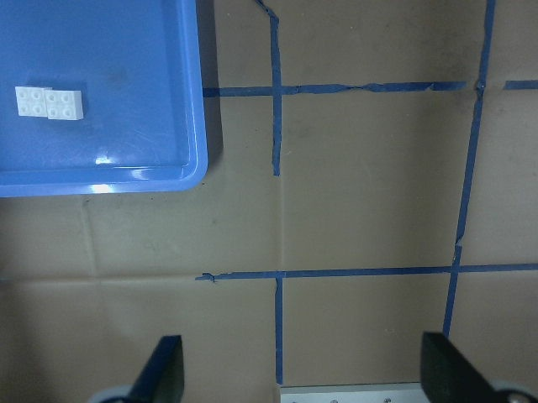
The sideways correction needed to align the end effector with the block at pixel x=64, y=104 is 24.3 cm left.
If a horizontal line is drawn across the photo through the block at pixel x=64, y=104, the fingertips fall below it.
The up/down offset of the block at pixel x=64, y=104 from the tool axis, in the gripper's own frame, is 13.5 cm up.
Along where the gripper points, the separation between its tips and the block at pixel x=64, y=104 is 29.2 cm.
